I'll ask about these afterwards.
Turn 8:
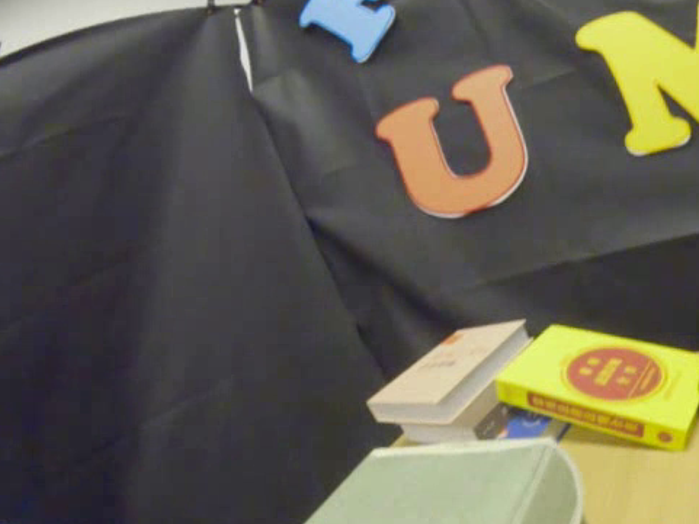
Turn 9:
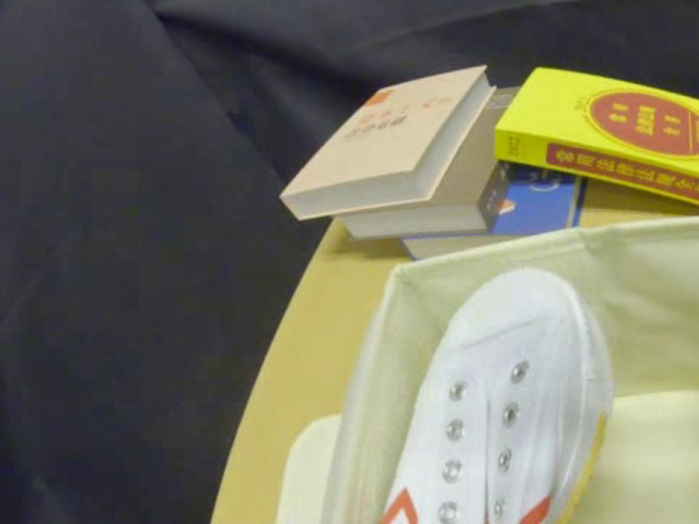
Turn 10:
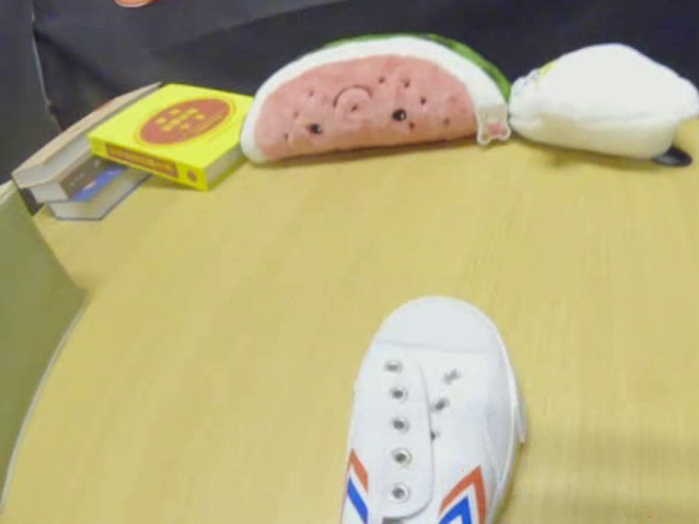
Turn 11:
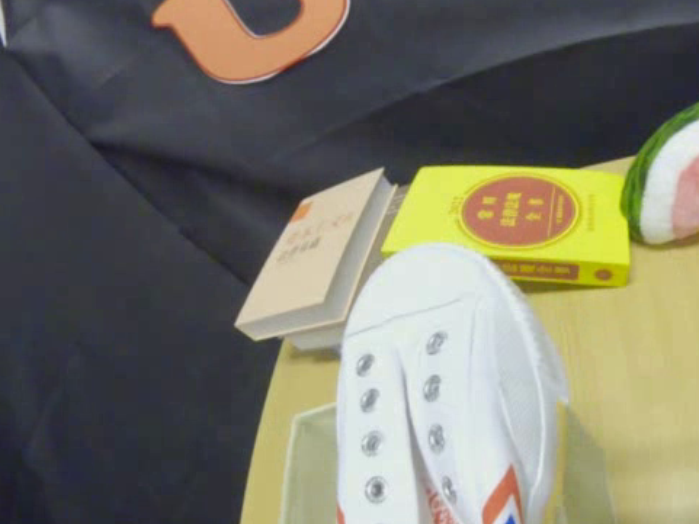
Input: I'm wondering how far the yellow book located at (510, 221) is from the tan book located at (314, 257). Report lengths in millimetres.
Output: 247
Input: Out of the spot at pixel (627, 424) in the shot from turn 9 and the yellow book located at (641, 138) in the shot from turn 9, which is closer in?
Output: spot at pixel (627, 424) in the shot from turn 9
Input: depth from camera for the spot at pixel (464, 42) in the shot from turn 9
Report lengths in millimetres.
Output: 630
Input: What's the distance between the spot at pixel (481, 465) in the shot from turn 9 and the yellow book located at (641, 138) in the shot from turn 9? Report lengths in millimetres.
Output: 367
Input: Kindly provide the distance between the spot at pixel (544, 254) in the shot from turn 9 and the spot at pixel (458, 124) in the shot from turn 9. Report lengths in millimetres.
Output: 304
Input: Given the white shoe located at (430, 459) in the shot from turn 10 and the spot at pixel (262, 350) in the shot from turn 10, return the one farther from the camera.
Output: spot at pixel (262, 350) in the shot from turn 10
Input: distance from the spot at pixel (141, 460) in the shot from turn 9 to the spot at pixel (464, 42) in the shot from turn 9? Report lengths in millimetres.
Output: 907
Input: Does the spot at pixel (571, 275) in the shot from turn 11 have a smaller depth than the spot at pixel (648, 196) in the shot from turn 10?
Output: no
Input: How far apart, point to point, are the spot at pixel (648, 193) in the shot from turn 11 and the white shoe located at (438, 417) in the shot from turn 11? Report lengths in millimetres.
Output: 417
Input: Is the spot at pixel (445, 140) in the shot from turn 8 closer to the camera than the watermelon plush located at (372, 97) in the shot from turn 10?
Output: no
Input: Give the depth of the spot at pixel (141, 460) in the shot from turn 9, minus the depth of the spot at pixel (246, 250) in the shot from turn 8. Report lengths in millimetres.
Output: -421
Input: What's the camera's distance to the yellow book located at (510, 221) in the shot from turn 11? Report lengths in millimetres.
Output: 490
